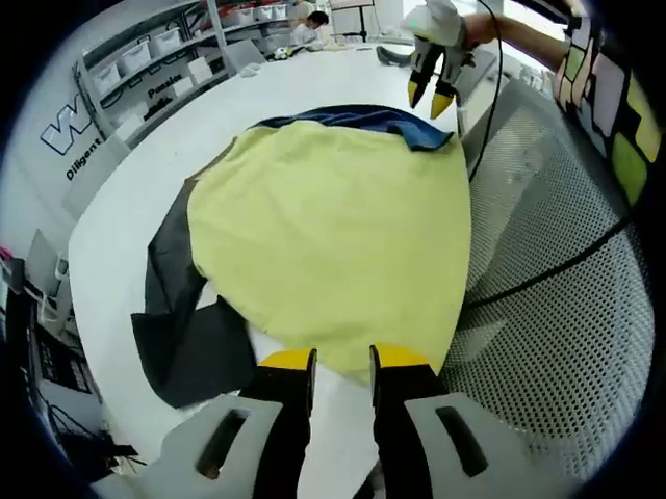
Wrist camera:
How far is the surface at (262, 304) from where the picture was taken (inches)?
7.5

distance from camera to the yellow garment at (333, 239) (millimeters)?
220

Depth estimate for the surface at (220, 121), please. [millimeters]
463

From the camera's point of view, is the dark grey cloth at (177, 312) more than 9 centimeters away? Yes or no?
Yes

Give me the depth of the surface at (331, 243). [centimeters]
21.8

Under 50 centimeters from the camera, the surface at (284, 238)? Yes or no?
Yes

